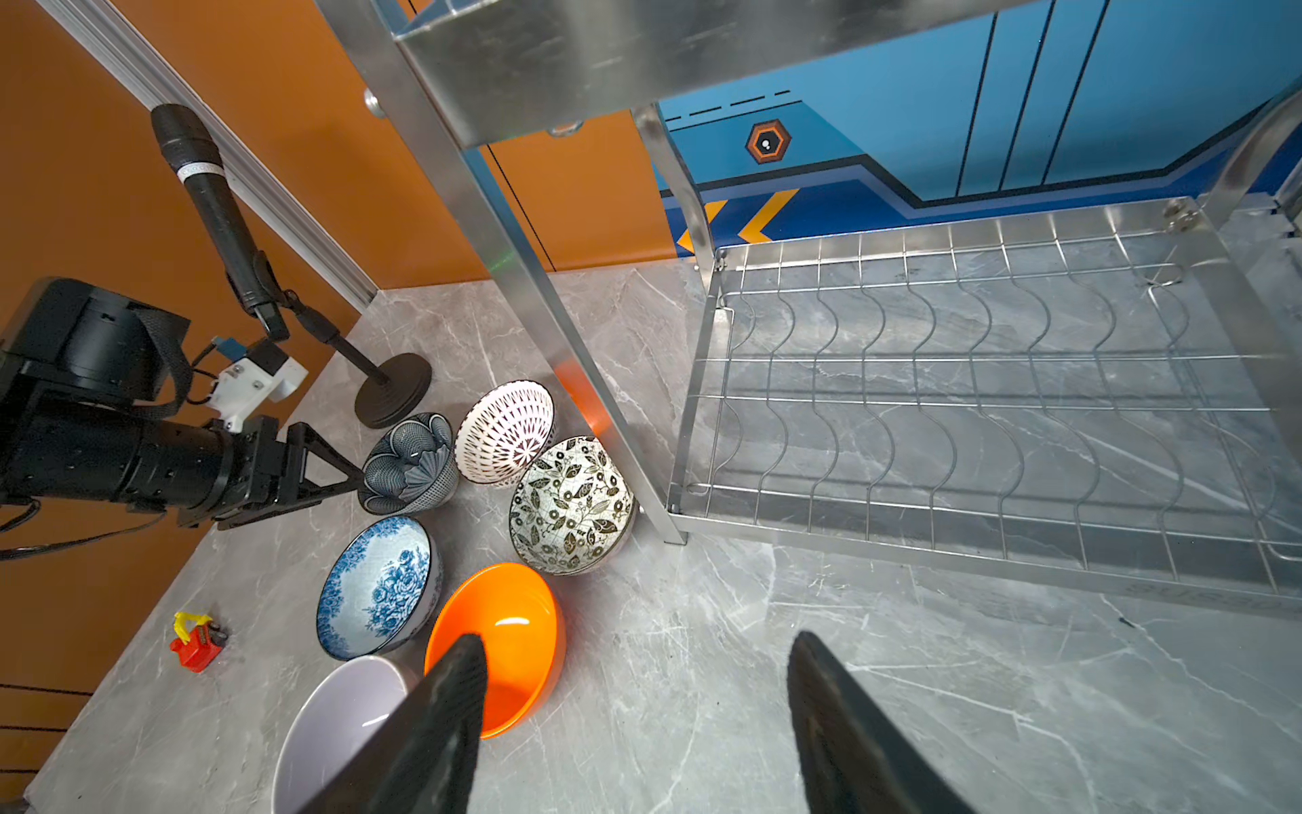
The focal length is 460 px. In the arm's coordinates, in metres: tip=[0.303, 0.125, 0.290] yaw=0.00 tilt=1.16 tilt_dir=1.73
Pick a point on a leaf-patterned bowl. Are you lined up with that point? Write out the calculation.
Leaf-patterned bowl: pixel (571, 515)
Where the gripper would land if lowered straight down: (775, 746)
Gap right in the picture ≈ -0.157 m
Gap up in the picture ≈ 0.165 m
Picture right, in the arm's axes = (cos(yaw), sin(yaw)) = (cos(0.00), sin(0.00)) = (1.000, 0.000)
Picture up, in the arm's axes = (-sin(yaw), cos(yaw)) = (0.000, 1.000)
Move = gap right × picture right + gap up × picture up = -0.157 × (1.000, 0.000) + 0.165 × (0.000, 1.000) = (-0.157, 0.165) m
Goal = tip + move = (0.303, 0.125) + (-0.157, 0.165) = (0.146, 0.290) m
Distance to move = √((-0.157)² + 0.165²) = 0.228 m
Lined up (within 0.02 m)? 0.228 ≥ 0.02, so no
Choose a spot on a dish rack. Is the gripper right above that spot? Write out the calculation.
Dish rack: pixel (1010, 397)
Where the gripper would land if lowered straight down: (775, 746)
Gap right in the picture ≈ 0.225 m
Gap up in the picture ≈ 0.215 m
Picture right, in the arm's axes = (cos(yaw), sin(yaw)) = (cos(0.00), sin(0.00)) = (1.000, 0.000)
Picture up, in the arm's axes = (-sin(yaw), cos(yaw)) = (0.000, 1.000)
Move = gap right × picture right + gap up × picture up = 0.225 × (1.000, 0.000) + 0.215 × (0.000, 1.000) = (0.225, 0.215) m
Goal = tip + move = (0.303, 0.125) + (0.225, 0.215) = (0.528, 0.340) m
Distance to move = √(0.225² + 0.215²) = 0.311 m
Lined up (within 0.02 m)? 0.311 ≥ 0.02, so no
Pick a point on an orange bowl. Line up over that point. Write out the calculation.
Orange bowl: pixel (504, 606)
Where the gripper would land if lowered straight down: (775, 746)
Gap right in the picture ≈ -0.202 m
Gap up in the picture ≈ 0.088 m
Picture right, in the arm's axes = (cos(yaw), sin(yaw)) = (cos(0.00), sin(0.00)) = (1.000, 0.000)
Picture up, in the arm's axes = (-sin(yaw), cos(yaw)) = (0.000, 1.000)
Move = gap right × picture right + gap up × picture up = -0.202 × (1.000, 0.000) + 0.088 × (0.000, 1.000) = (-0.202, 0.088) m
Goal = tip + move = (0.303, 0.125) + (-0.202, 0.088) = (0.101, 0.213) m
Distance to move = √((-0.202)² + 0.088²) = 0.220 m
Lined up before the move (within 0.02 m)? 0.220 ≥ 0.02, so no
